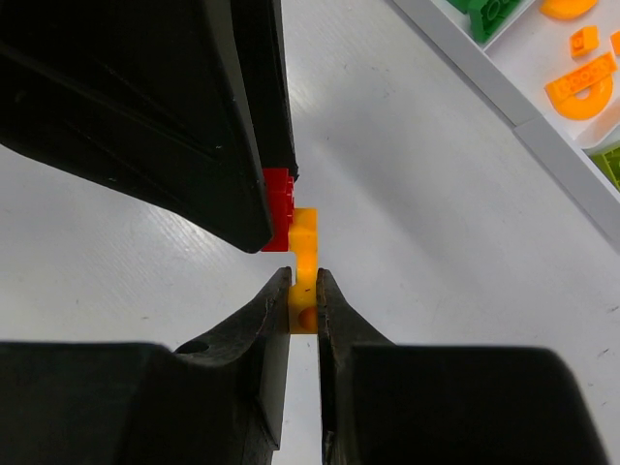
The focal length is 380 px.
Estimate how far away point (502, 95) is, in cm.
28.2
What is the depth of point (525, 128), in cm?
28.6
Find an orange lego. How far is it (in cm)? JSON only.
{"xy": [584, 41], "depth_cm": 28.1}
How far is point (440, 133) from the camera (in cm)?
30.3
